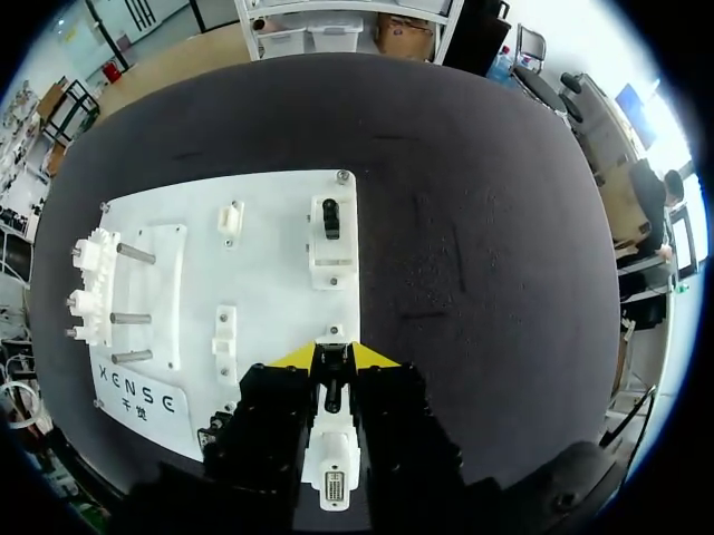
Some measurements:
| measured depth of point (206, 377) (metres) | 0.140 |
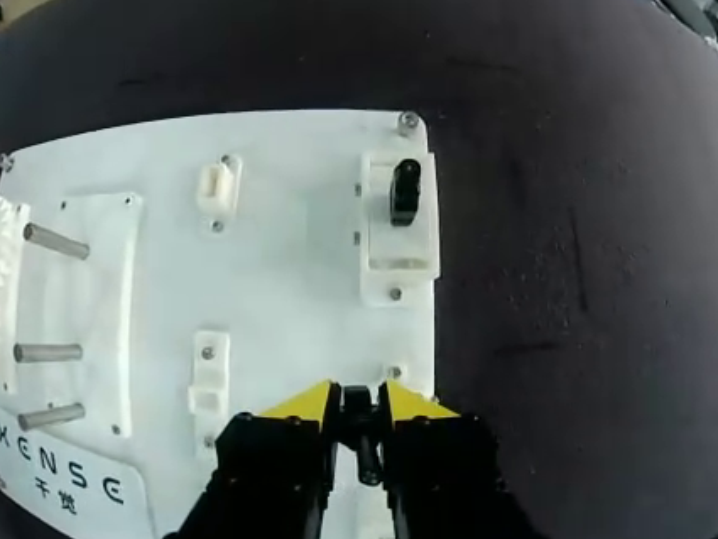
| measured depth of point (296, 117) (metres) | 0.161 |
